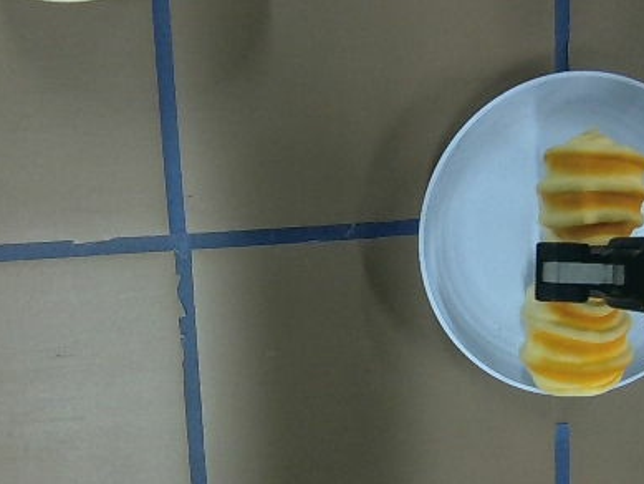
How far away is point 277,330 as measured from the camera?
480 mm

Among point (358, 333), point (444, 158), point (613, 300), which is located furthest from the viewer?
point (358, 333)

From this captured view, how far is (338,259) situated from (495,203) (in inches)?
4.16

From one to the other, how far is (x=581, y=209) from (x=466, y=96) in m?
0.108

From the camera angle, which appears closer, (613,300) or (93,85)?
(613,300)

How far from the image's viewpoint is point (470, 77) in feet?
1.551

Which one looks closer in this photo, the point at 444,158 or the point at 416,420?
the point at 444,158

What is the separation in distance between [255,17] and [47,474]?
306mm

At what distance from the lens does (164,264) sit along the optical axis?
46.8 centimetres

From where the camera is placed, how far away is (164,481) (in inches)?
19.13

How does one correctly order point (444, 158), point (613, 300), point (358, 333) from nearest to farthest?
1. point (613, 300)
2. point (444, 158)
3. point (358, 333)

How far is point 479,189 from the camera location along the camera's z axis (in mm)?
479

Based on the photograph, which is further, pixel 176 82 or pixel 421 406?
pixel 421 406

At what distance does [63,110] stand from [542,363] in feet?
1.008

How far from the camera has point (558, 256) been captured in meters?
0.357

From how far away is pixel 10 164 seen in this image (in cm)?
45.2

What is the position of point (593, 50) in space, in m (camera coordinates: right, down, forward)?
(0.170, -0.120, 0.478)

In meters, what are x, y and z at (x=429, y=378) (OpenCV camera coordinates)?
(0.070, 0.088, 0.495)

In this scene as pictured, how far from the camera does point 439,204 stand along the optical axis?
1.531 ft

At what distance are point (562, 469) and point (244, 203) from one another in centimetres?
27.7

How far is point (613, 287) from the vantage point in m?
0.323

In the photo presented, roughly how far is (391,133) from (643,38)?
171 millimetres

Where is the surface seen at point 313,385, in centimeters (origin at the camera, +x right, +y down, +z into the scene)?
(-0.5, 9.1, 48.7)
